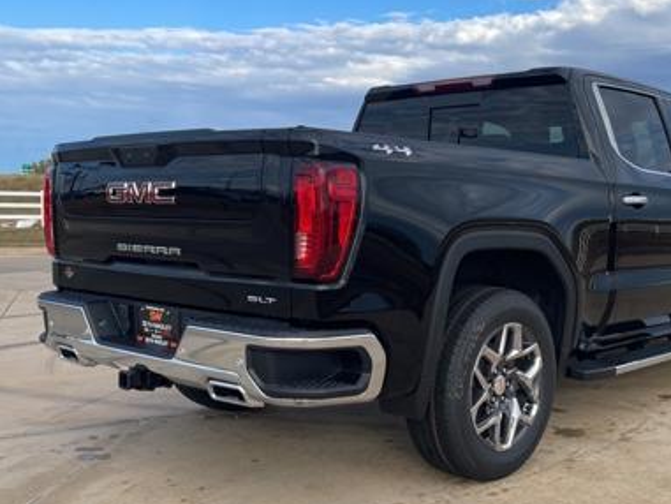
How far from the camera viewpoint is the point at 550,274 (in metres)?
4.44

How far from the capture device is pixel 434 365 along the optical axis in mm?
3764

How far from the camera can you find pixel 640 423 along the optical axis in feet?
16.8

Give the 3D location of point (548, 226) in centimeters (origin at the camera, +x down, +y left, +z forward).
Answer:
(-12, -101, 426)

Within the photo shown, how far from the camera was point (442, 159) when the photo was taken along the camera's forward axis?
12.5 ft

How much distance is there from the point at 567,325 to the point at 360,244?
151cm

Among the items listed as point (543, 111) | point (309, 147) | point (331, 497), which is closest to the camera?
point (309, 147)

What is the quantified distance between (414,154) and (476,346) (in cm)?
88

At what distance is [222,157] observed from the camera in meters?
3.69

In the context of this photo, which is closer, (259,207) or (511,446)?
(259,207)

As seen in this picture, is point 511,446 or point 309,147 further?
point 511,446

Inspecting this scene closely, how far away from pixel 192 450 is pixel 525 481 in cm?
175

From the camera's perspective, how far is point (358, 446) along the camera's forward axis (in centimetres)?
478

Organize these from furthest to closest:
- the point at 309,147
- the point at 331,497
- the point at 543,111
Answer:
the point at 543,111 → the point at 331,497 → the point at 309,147

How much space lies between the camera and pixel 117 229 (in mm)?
4223

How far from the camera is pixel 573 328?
449cm

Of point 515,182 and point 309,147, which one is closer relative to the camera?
point 309,147

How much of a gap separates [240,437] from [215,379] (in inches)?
60.1

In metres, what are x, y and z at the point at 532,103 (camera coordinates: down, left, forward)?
(-0.83, -1.10, 5.03)

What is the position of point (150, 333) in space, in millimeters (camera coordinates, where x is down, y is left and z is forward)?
(352, 788, 4004)

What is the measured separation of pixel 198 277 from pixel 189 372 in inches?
15.3

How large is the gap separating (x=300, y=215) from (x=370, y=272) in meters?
0.35

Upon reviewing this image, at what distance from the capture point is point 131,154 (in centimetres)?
412
